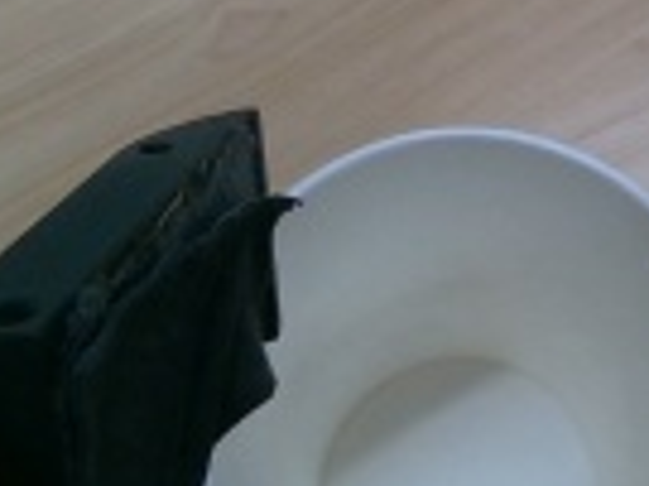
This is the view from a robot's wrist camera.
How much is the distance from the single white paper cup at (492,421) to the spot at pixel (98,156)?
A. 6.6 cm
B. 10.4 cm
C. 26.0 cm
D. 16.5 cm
B.
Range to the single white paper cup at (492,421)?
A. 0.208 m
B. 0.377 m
A.
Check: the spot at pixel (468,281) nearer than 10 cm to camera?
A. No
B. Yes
A.
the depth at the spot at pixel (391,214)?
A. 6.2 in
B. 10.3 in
A.
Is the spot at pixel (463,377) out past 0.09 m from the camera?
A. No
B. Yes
B.
